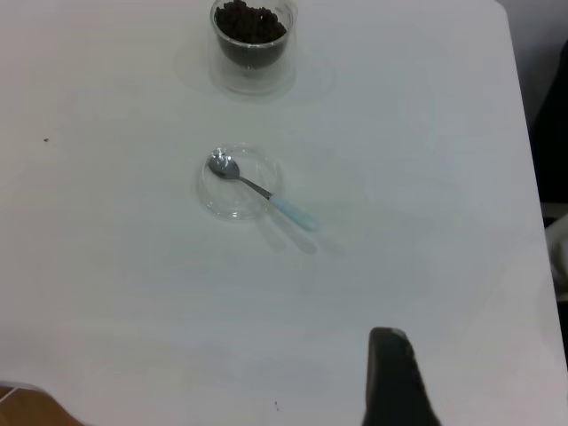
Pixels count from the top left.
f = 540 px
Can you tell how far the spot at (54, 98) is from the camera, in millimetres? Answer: 581
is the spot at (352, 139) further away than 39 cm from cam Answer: Yes.
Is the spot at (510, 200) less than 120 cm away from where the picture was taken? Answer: Yes.
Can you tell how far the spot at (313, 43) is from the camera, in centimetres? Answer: 65.3
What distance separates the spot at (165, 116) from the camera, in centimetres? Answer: 58.0
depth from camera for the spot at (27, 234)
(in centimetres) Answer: 49.8
